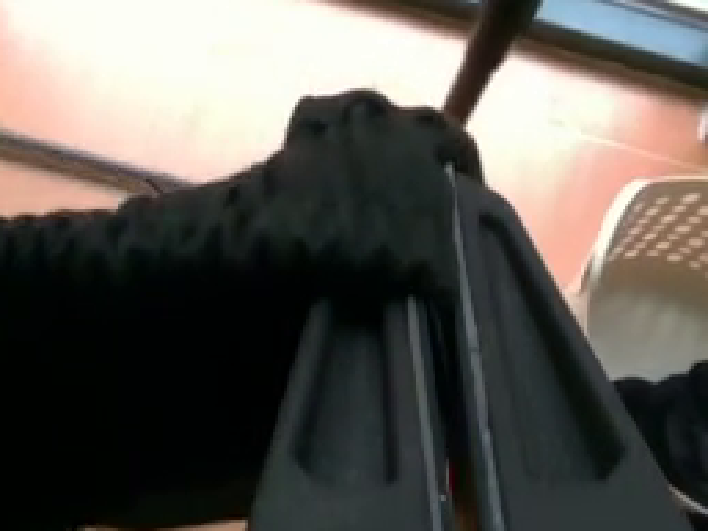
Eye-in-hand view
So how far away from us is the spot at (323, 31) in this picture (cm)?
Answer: 138 centimeters
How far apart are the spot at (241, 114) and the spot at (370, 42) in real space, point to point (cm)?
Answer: 24 centimeters
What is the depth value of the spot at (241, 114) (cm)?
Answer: 133 centimeters
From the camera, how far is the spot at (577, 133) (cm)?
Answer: 140 centimeters
